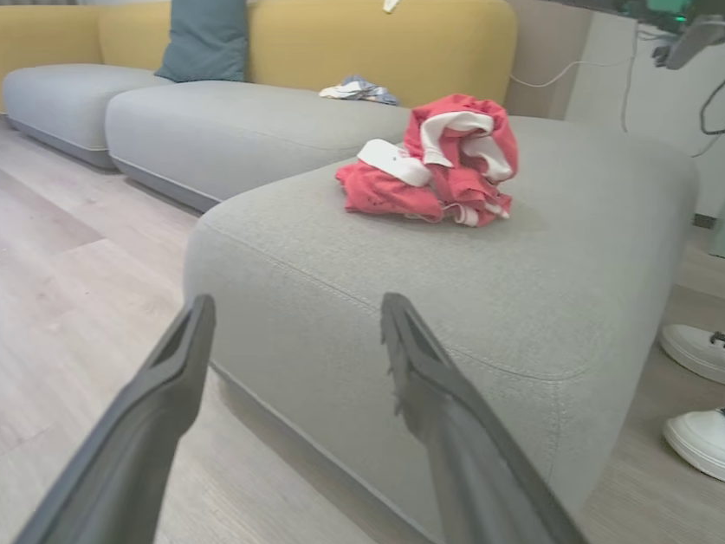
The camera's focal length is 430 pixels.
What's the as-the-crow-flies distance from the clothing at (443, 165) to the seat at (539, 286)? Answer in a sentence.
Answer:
A straight line from the clothing at (443, 165) to the seat at (539, 286) would be 16.7cm long.
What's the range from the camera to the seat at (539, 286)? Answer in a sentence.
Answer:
In camera coordinates, the seat at (539, 286) has a depth of 44.4cm.
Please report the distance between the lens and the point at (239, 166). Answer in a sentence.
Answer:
From the lens, the point at (239, 166) is about 110.7cm away.
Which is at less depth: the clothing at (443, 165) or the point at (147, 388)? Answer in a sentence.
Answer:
Out of the clothing at (443, 165) and the point at (147, 388), closest to the camera is the point at (147, 388).
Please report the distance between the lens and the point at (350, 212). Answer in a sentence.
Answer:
From the viewpoint of this photo, the point at (350, 212) is 54.5cm away.
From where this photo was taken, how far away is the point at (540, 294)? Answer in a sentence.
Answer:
Measured from the camera, the point at (540, 294) is 43.4cm away.
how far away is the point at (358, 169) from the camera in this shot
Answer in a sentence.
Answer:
Seen from the camera, the point at (358, 169) lies at a depth of 53.7cm.
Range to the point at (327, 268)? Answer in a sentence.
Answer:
In camera coordinates, the point at (327, 268) has a depth of 46.3cm.
